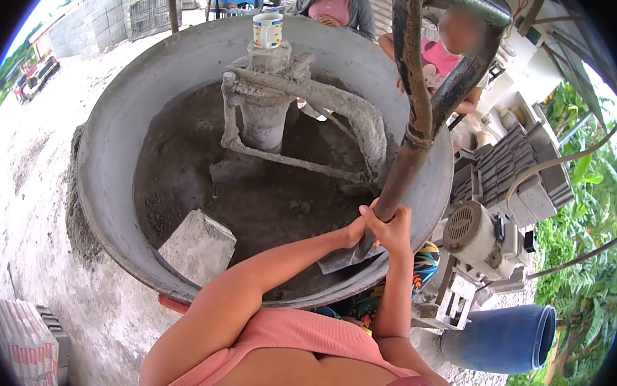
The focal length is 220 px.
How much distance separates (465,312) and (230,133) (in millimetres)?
1321

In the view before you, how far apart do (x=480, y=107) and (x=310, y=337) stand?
12.083 ft

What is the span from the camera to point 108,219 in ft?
1.438

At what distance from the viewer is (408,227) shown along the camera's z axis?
0.360 metres

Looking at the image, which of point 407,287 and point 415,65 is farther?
point 407,287

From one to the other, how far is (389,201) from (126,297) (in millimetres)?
1641

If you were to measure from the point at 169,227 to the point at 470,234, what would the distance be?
1224 mm

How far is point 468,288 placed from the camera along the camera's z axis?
770 millimetres

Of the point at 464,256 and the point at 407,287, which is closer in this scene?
the point at 407,287

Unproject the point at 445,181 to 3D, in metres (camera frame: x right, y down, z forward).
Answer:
(0.416, -0.043, 0.570)

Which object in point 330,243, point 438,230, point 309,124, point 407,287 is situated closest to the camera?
point 407,287

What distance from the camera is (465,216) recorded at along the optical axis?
0.750 m

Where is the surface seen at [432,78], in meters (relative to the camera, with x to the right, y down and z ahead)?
(0.556, -0.524, 0.770)

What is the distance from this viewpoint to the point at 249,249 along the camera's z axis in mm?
847

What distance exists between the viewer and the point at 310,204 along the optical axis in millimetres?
960

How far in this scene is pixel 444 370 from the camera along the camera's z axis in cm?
111.6

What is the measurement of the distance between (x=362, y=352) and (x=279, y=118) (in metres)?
0.711

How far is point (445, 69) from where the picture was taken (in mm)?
696

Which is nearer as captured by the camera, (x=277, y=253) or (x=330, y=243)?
(x=277, y=253)

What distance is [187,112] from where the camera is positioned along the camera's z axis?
1.062m

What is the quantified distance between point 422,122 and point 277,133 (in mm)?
717

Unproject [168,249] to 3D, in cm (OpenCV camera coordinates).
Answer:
(-93.7, 36.2, 121.1)

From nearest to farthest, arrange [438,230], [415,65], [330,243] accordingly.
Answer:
[415,65] → [330,243] → [438,230]
